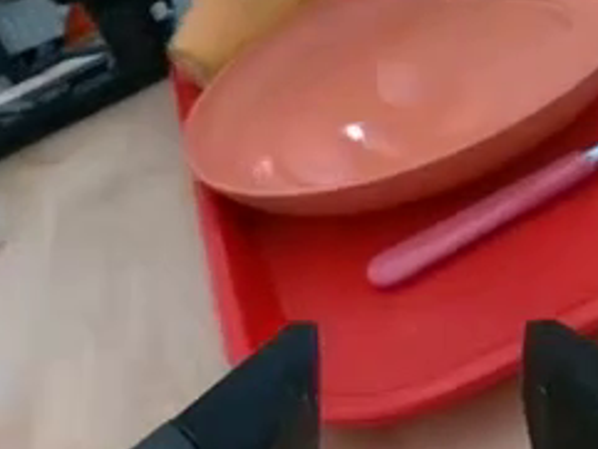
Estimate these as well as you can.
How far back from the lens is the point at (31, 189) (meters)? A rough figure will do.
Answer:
Approx. 0.56 m
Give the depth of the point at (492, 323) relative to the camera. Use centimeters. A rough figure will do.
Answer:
Approx. 27 cm
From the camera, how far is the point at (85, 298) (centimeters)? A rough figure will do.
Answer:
Approx. 41 cm
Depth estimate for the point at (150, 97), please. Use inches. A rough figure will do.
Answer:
Approx. 24 in
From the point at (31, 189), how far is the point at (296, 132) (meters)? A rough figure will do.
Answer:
Approx. 0.22 m
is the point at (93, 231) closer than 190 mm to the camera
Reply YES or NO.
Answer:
NO
